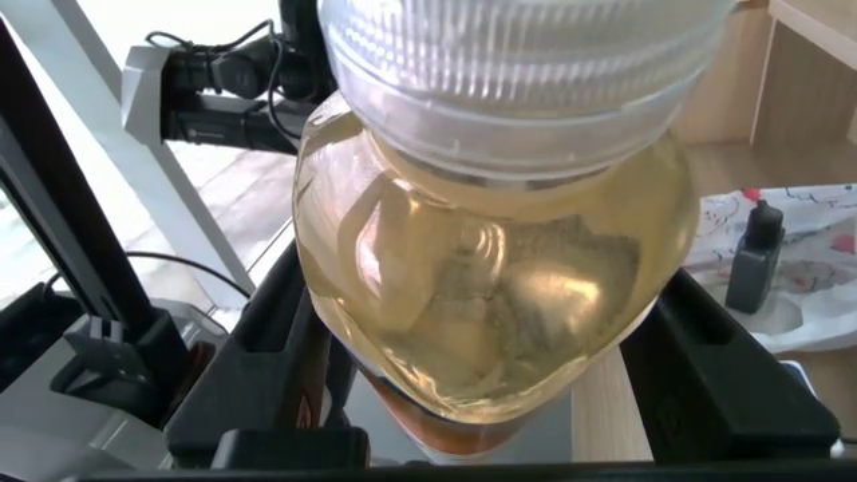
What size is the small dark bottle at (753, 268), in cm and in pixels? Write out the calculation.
True size ~ 12.9 cm
Opposite edges: (742, 310), (770, 207)
Size in pixels = sqrt((770 - 742)**2 + (310 - 207)**2) = 107 px
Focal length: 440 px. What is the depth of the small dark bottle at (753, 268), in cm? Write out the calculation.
Depth = focal length * true size / size in pixels = 440 * 12.9 / 107 = 53.0 cm
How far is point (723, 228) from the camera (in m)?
0.581
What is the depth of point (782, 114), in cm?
76.5
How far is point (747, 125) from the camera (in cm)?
81.4
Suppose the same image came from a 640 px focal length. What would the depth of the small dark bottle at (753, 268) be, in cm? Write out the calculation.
Depth = focal length * true size / size in pixels = 640 * 12.9 / 107 = 77.2 cm
